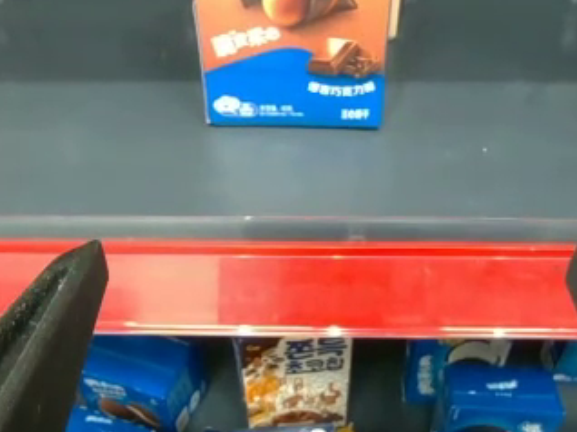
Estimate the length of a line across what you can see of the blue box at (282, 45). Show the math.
Real size ≈ 8.1 cm
Edges: (198, 45), (387, 45)
Size in pixels = 387 - 198 = 189 px
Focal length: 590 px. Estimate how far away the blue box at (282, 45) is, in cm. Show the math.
Distance from the camera = focal length · real size / size in pixels = 590 · 8.1 / 189 = 25.3 cm
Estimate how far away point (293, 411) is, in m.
0.563
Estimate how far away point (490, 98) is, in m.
0.301
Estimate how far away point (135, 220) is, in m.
0.235
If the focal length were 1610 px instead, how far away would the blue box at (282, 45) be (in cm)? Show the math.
Distance from the camera = focal length · real size / size in pixels = 1610 · 8.1 / 189 = 69.0 cm
